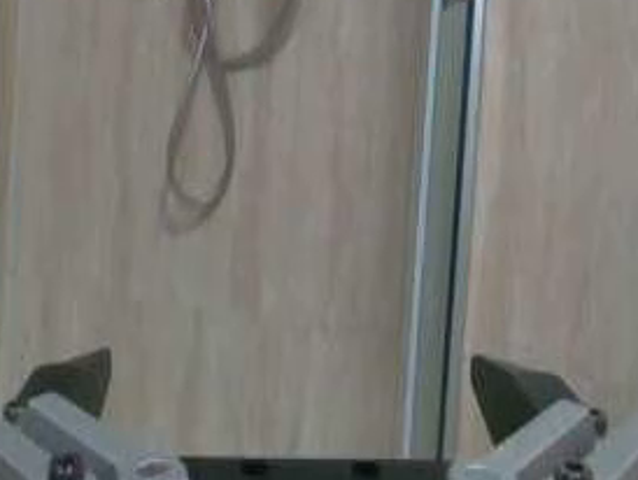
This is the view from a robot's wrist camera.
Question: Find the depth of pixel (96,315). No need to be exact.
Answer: around 1.4 m

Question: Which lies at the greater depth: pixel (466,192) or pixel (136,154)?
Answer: pixel (136,154)

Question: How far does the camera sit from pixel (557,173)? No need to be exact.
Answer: around 1.3 m

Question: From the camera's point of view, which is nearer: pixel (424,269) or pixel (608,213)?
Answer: pixel (424,269)

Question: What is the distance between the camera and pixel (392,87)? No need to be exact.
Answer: around 1.3 m

